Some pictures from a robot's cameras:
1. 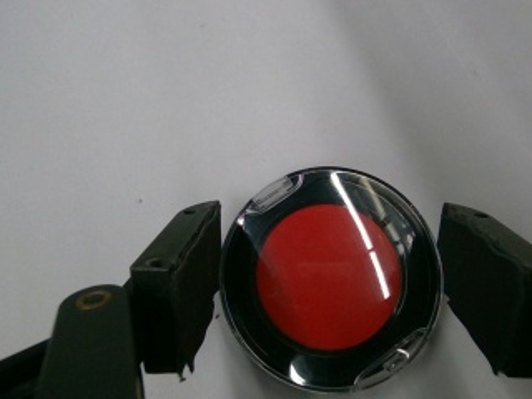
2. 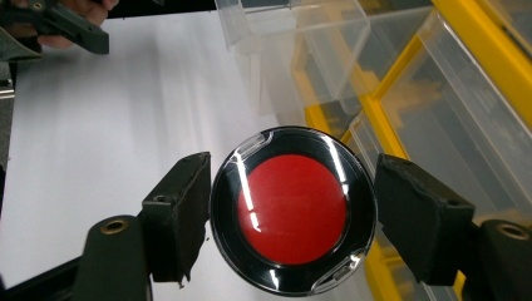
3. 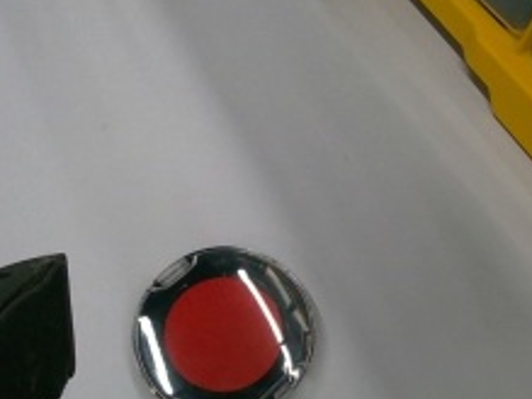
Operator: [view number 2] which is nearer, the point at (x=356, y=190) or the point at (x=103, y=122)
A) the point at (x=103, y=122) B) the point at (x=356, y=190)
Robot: B
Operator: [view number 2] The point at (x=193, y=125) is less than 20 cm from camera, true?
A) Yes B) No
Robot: B
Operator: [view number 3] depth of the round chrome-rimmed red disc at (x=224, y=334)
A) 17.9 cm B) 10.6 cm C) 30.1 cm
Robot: A
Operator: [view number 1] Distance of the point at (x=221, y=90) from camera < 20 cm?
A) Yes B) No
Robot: A
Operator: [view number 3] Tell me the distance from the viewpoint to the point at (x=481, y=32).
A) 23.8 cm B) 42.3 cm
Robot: A
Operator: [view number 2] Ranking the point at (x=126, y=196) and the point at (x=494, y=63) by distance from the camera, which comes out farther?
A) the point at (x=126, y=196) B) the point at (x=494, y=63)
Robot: A
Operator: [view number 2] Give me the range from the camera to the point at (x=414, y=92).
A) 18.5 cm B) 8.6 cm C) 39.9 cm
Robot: A
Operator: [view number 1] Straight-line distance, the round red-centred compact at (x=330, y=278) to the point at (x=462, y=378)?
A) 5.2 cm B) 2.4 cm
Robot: A
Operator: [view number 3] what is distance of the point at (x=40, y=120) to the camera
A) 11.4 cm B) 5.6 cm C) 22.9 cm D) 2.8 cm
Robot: C
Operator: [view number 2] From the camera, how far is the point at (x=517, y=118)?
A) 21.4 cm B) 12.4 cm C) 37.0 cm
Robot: B
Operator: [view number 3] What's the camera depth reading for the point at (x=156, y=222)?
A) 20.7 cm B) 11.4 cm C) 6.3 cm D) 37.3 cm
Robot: A
